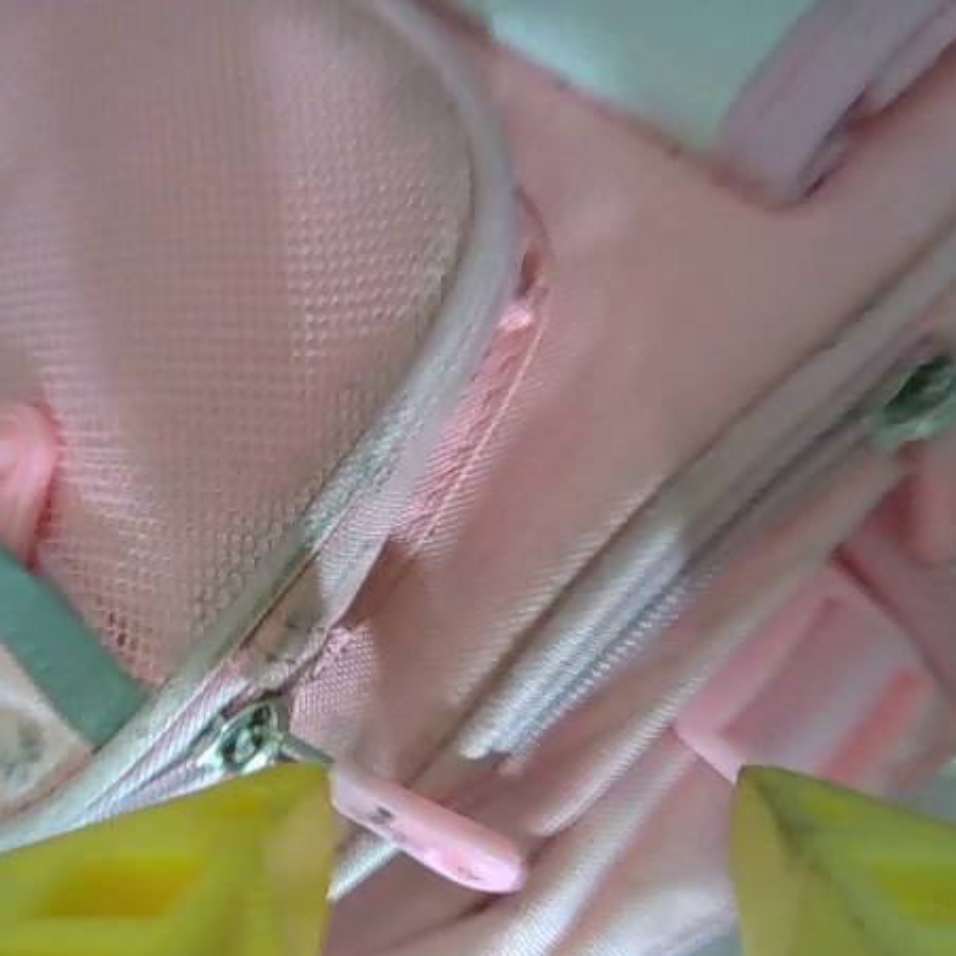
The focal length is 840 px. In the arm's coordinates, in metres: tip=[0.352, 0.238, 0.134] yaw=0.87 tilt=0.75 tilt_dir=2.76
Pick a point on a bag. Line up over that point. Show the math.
Bag: at (444, 471)
Going straight down, the gripper lands at: (579, 788)
Gap right in the image ≈ -0.015 m
Gap up in the image ≈ 0.043 m
Image right, in the arm's axes = (cos(yaw), sin(yaw)) = (cos(0.87), sin(0.87)) = (0.645, 0.764)
Image up, in the arm's axes = (-sin(yaw), cos(yaw)) = (-0.764, 0.645)
Move = gap right × image right + gap up × image up = -0.015 × (0.645, 0.764) + 0.043 × (-0.764, 0.645) = (-0.043, 0.016) m
Goal = tip + move = (0.352, 0.238) + (-0.043, 0.016) = (0.309, 0.254) m
Length of the move = √((-0.043)² + 0.016²) = 0.046 m
Lined up before moving (within 0.02 m)? 0.046 ≥ 0.02, so no
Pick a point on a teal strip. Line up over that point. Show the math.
Teal strip: at (51, 645)
Going straight down, the gripper lands at: (579, 788)
Gap right in the image ≈ -0.066 m
Gap up in the image ≈ 0.019 m
Image right, in the arm's axes = (cos(yaw), sin(yaw)) = (cos(0.87), sin(0.87)) = (0.645, 0.764)
Image up, in the arm's axes = (-sin(yaw), cos(yaw)) = (-0.764, 0.645)
Move = gap right × image right + gap up × image up = -0.066 × (0.645, 0.764) + 0.019 × (-0.764, 0.645) = (-0.057, -0.038) m
Goal = tip + move = (0.352, 0.238) + (-0.057, -0.038) = (0.295, 0.200) m
Length of the move = √((-0.057)² + (-0.038)²) = 0.069 m
Lined up before moving (within 0.02 m)? 0.069 ≥ 0.02, so no
